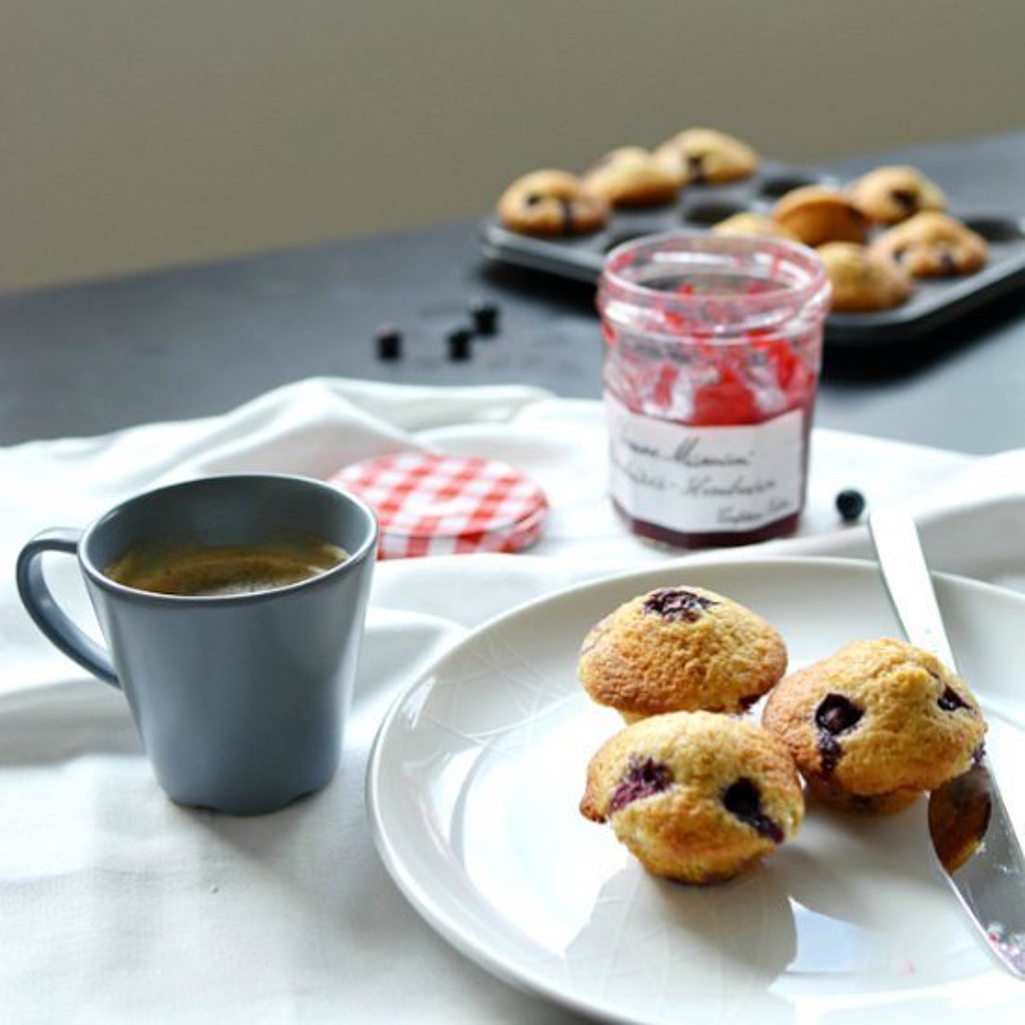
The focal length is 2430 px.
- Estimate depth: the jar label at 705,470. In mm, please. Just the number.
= 838
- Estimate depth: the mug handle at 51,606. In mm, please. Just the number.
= 709
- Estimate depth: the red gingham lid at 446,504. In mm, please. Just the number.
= 869
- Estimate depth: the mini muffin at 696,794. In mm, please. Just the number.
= 628
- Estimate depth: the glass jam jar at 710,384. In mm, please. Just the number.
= 840
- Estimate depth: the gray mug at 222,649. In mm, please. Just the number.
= 665
